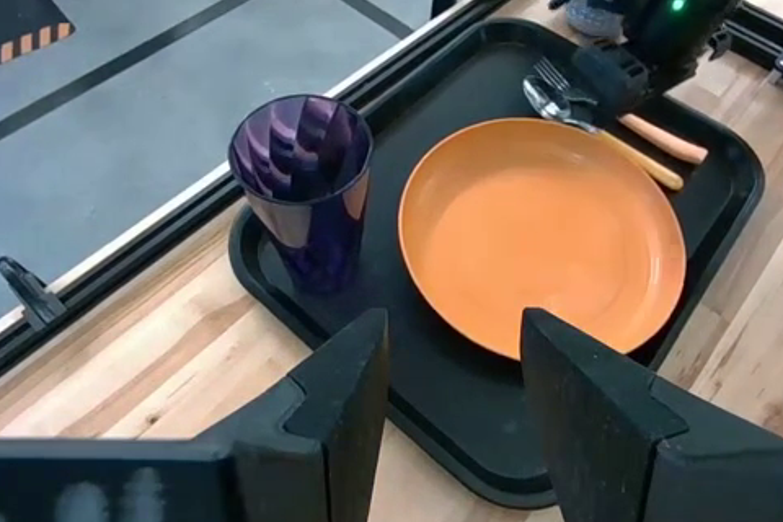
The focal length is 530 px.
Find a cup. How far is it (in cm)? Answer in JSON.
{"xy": [302, 141], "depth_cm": 36.5}
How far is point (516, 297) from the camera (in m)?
0.46
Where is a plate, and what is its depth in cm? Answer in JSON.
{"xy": [537, 221], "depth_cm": 50.6}
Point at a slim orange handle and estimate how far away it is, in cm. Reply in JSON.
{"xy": [667, 141], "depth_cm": 55.2}
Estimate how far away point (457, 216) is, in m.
0.50
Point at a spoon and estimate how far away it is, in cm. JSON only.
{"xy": [545, 98], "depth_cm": 58.5}
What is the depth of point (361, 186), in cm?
34.1
